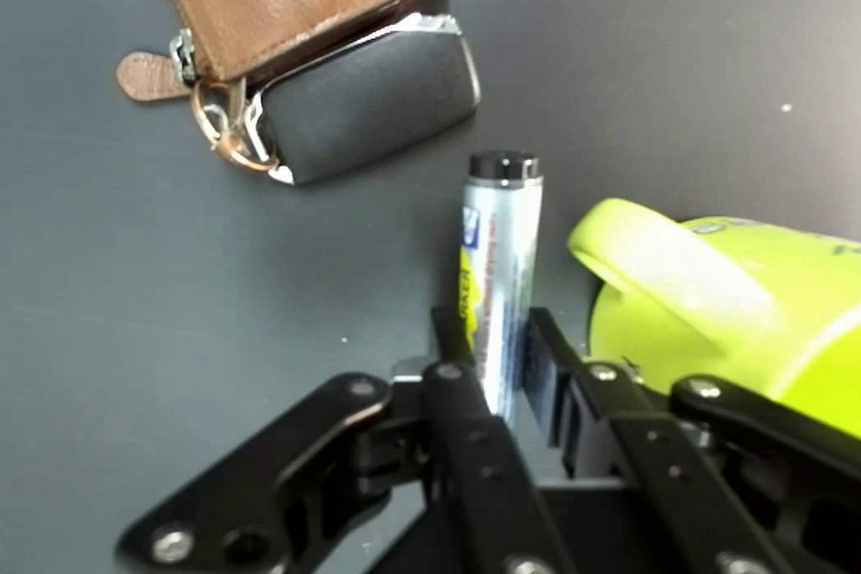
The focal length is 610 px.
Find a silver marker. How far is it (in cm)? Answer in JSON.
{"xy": [503, 252], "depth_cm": 15.6}
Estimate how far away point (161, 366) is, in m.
0.226
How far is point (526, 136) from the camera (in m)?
0.209
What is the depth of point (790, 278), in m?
0.139
